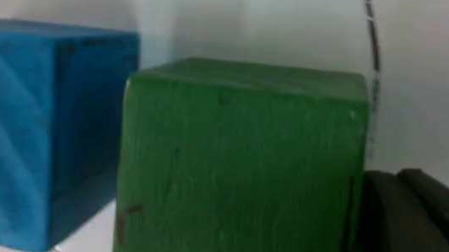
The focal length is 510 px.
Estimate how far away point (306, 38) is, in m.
0.15
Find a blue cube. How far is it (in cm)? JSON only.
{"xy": [24, 96], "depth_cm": 11.7}
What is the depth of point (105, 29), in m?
0.16
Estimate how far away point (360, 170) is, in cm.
10.0
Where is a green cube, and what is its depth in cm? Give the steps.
Location: (242, 164)
Endpoints: (122, 155), (362, 171)
Apparent span = √((362 - 122)² + (171 - 155)²) = 241 px
True span ≈ 4.9 cm
Distance from the camera = focal length × true span / apparent span = 510 × 4.9 / 241 = 10.4 cm
